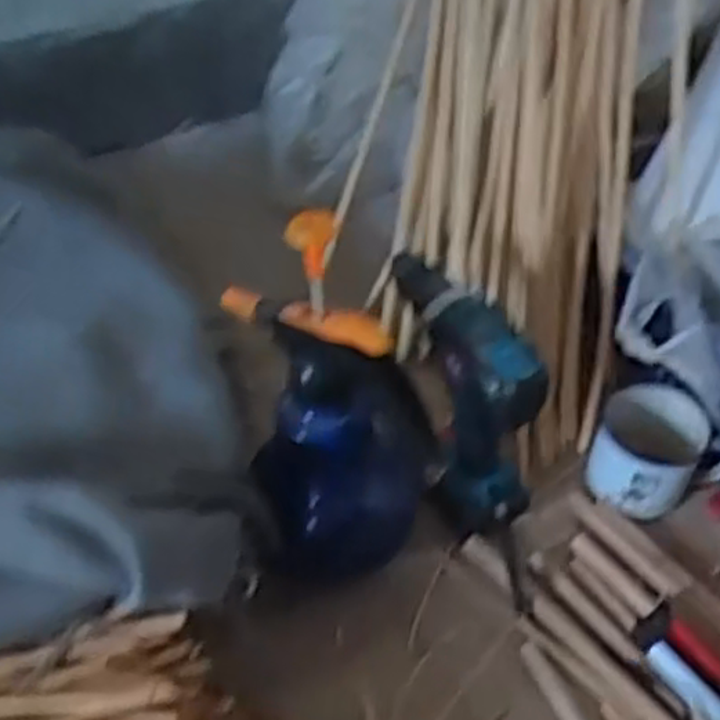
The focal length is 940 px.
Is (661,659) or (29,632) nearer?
(29,632)

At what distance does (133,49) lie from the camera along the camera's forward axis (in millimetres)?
1059

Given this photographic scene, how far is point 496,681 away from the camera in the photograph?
28.84 inches

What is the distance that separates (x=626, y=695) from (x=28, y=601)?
45.4 cm

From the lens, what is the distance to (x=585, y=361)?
0.968 meters

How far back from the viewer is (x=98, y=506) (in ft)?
1.962

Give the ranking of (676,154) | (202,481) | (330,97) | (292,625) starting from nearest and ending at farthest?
(202,481) → (292,625) → (676,154) → (330,97)

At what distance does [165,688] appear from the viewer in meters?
0.597

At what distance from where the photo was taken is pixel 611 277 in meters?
0.935

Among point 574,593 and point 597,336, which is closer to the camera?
point 574,593

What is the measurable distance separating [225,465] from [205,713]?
0.179 metres

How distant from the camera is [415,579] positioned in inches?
31.59

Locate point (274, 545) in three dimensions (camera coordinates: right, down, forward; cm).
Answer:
(-6.5, 14.0, 70.5)

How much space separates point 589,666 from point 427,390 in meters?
0.284

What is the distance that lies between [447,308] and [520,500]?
0.208m

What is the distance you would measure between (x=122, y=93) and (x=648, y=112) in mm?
596

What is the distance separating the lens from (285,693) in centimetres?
72.3

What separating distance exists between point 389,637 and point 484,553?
10.8cm

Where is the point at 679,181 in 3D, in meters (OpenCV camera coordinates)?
(0.295, -0.165, 0.870)

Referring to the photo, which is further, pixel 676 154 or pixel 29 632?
pixel 676 154

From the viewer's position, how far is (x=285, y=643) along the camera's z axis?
75.9 centimetres

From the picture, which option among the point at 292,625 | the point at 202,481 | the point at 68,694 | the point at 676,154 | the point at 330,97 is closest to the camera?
the point at 68,694

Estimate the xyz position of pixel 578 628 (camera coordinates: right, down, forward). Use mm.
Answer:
(177, 217, 749)
